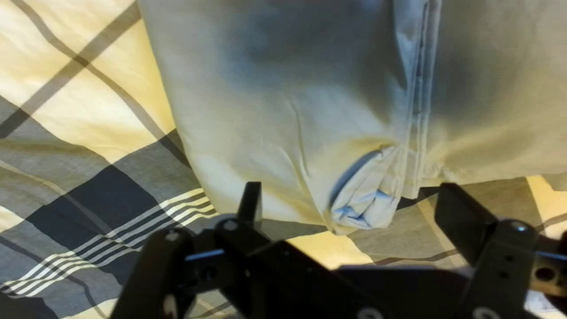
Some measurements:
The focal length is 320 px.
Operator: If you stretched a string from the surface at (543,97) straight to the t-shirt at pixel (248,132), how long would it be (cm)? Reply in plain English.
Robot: The surface at (543,97) and the t-shirt at pixel (248,132) sit about 17.3 centimeters from each other.
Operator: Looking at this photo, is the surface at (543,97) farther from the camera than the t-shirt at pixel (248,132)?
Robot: Nope
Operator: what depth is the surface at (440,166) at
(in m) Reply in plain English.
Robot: The surface at (440,166) has a depth from the camera of 0.222 meters.
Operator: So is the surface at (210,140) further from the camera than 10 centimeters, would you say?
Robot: Yep
